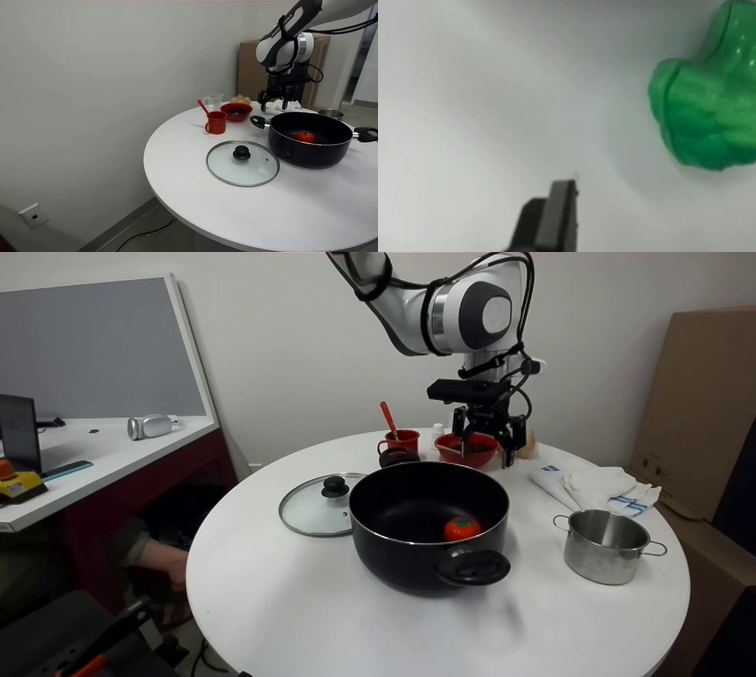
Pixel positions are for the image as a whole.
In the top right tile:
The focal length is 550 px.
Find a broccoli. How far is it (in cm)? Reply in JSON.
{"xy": [717, 99], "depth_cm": 18.1}
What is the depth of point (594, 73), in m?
0.229
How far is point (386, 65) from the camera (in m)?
0.233
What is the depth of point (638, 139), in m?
0.238
